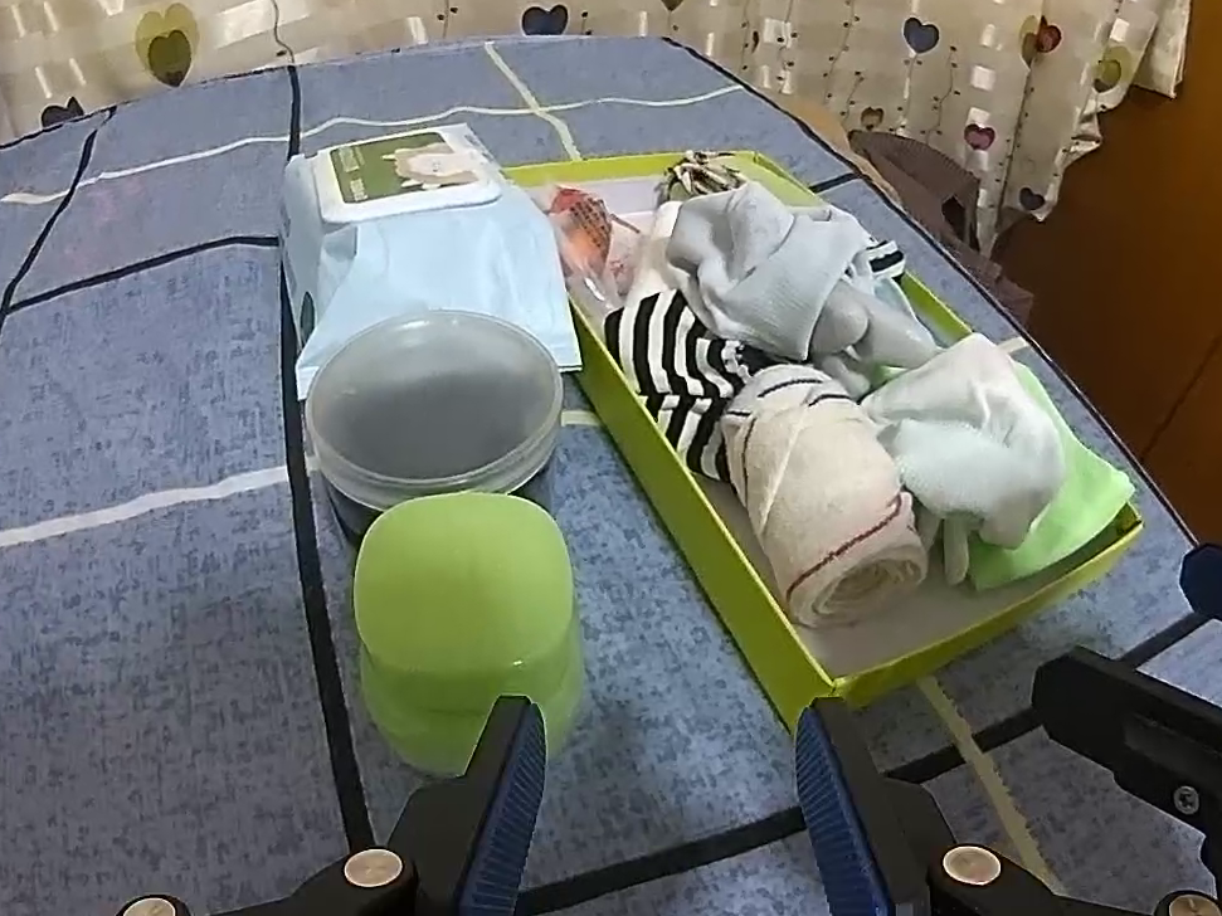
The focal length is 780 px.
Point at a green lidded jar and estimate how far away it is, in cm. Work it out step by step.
Position in the image: (468, 629)
Edges: (360, 644), (579, 622)
Size in pixels = sqrt((579 - 360)^2 + (644 - 622)^2) = 220 px
Real size ≈ 4.6 cm
Distance = focal length * real size / size in pixels = 780 * 4.6 / 220 = 16.3 cm
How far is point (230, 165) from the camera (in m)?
0.387
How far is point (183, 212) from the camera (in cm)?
34.7
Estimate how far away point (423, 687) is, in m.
0.150
